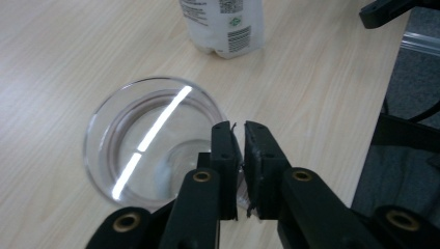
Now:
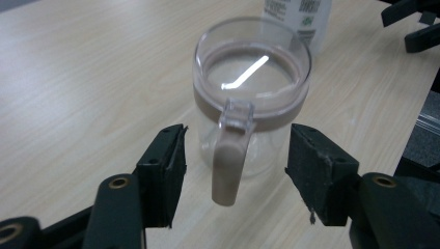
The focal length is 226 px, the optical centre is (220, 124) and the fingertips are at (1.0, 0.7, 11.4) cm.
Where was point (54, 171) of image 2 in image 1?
out of view
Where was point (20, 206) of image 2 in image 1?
out of view
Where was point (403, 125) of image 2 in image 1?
[364, 124]
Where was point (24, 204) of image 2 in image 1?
out of view
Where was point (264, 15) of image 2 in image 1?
[185, 19]
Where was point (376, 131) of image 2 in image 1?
[334, 138]
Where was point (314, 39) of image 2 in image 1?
[253, 34]
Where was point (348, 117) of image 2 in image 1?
[303, 129]
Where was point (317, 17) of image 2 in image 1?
[245, 13]
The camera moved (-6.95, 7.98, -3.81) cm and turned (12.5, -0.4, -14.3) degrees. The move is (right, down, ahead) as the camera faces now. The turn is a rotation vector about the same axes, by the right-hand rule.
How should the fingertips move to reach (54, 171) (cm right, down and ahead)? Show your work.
Same point in image 1: out of view, so can't triangulate
Depth by eye ≈ 20.7 cm
Right of the camera ≈ -15.4 cm
Down from the camera ≈ 4.4 cm
Offset = (right, down, depth) - fingertips = (-15.4, 4.4, 20.7) - (1.0, 0.7, 11.4) = (-16.4, 3.7, 9.3) cm
Is that point where the fingertips would close? no
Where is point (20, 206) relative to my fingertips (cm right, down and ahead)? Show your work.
Same point in image 1: out of view, so can't triangulate
Depth by eye ≈ 18.8 cm
Right of the camera ≈ -16.8 cm
Down from the camera ≈ 6.9 cm
Offset = (right, down, depth) - fingertips = (-16.8, 6.9, 18.8) - (1.0, 0.7, 11.4) = (-17.8, 6.2, 7.4) cm
Is that point where the fingertips would close? no
